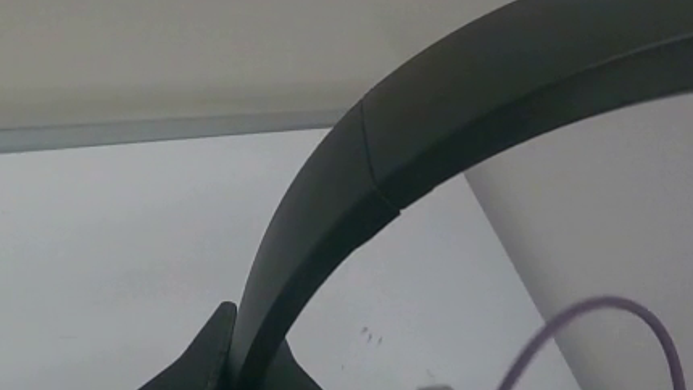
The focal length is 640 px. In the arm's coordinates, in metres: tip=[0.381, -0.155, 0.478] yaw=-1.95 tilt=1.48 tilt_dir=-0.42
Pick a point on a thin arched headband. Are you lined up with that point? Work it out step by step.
Thin arched headband: at (432, 123)
Going straight down, the gripper lands at: (244, 311)
Offset right in the picture ≈ -0.009 m, ignoring height (the point only appears right of the landing spot because of the viewpoint)
Offset up in the picture ≈ -0.015 m, ignoring height (the point only appears above the landing spot because of the viewpoint)
Picture right, in the arm's axes = (cos(yaw), sin(yaw)) = (cos(-1.95), sin(-1.95)) = (-0.370, -0.929)
Picture up, in the arm's axes = (-sin(yaw), cos(yaw)) = (0.929, -0.370)
Move = offset right × picture right + offset up × picture up = -0.009 × (-0.370, -0.929) + (-0.015) × (0.929, -0.370) = (-0.011, 0.014) m
Target = tip + move = (0.381, -0.155) + (-0.011, 0.014) = (0.370, -0.141) m
Distance to move = √((-0.011)² + 0.014²) = 0.018 m
Lined up (within 0.02 m)? 0.018 < 0.02, so yes
